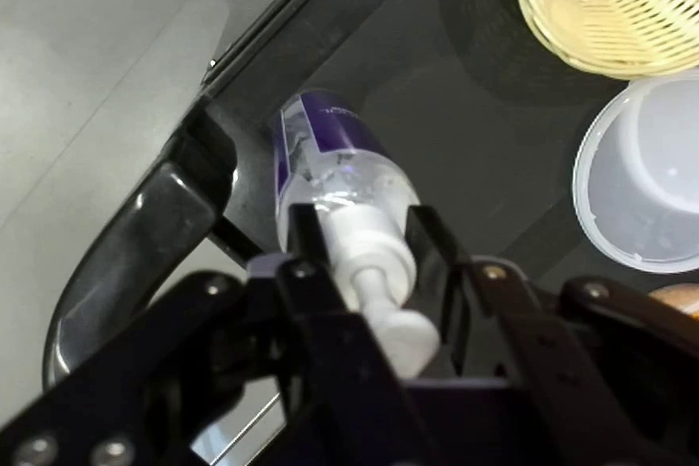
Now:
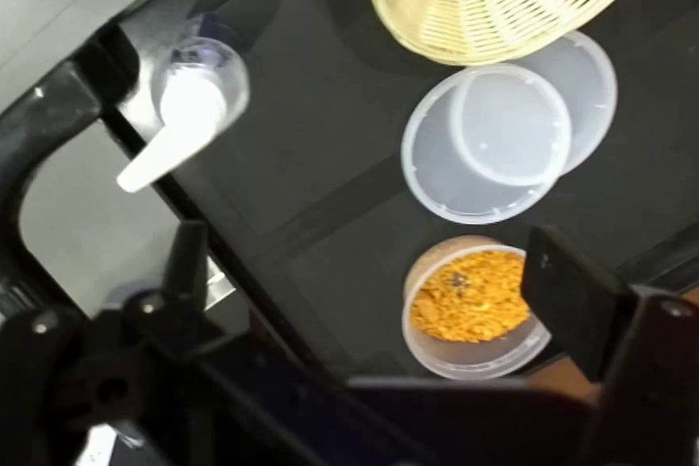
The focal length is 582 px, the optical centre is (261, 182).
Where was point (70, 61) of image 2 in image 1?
[167, 162]
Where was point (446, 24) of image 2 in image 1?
[610, 32]
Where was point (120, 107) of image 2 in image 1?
[225, 209]
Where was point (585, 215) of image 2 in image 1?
out of view
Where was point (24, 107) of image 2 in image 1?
[121, 229]
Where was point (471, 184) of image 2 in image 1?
[666, 222]
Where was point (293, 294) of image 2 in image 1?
hidden
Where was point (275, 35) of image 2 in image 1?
[391, 87]
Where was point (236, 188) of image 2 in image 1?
hidden
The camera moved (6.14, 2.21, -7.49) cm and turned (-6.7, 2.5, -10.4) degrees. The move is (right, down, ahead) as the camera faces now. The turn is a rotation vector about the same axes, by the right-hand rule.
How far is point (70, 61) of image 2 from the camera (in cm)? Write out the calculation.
In image 1: (167, 162)
Lens distortion: small
Without the rotation = (167, 162) rotated by (6.7, -2.5, 10.4) degrees = (151, 74)
Disparity in x = 151 - 70 = 81 px
Pixels from centre = 151 - 261 = -110 px
Depth = (focal length · move right - pixels from centre · move ahead) / disparity = (582 · 6.14 - (-110) · (-7.49)) / 81 = (3573.48 - 823.9) / 81 = 2749.58 / 81 = 33.9 cm
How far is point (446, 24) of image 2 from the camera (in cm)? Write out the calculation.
In image 1: (610, 32)
Lens distortion: small
Without the rotation = (610, 32) rotated by (6.7, -2.5, 10.4) degrees = (614, 27)
Disparity in x = 614 - 446 = 168 px
Pixels from centre = 614 - 261 = 353 px
Depth = (focal length · move right - pixels from centre · move ahead) / disparity = (582 · 6.14 - 353 · (-7.49)) / 168 = (3573.48 - (-2643.97)) / 168 = 6217.45 / 168 = 37.0 cm
